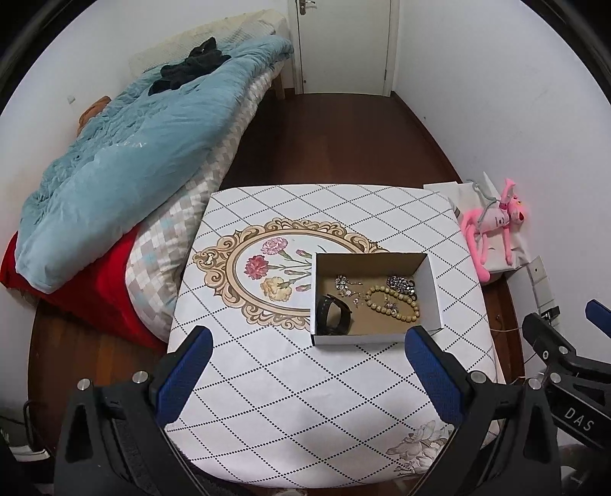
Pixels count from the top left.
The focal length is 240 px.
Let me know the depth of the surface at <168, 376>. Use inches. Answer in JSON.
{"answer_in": 2.7}
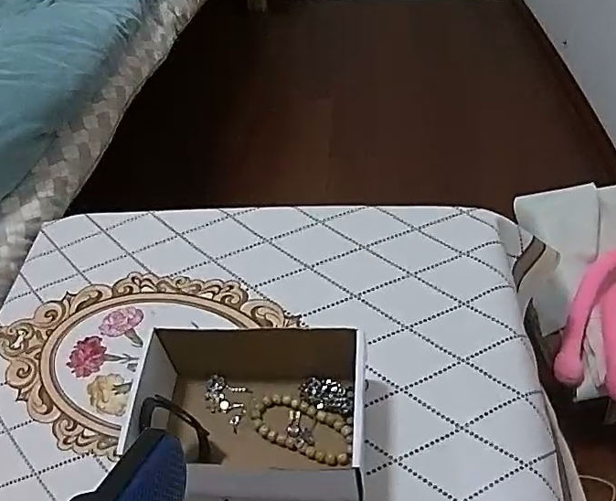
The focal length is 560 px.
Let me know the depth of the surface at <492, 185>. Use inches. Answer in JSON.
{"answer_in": 52.7}
